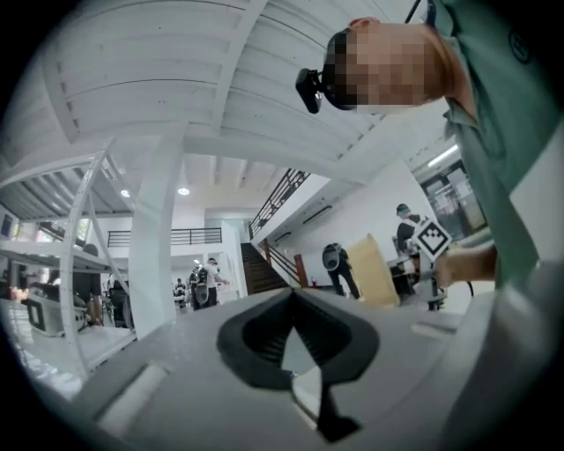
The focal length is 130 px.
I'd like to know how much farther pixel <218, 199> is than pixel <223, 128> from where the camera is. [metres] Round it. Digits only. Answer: 4.4
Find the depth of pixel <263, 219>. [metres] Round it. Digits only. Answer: 5.2
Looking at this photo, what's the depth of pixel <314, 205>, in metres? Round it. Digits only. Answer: 3.8
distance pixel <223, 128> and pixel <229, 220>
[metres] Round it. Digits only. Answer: 5.1
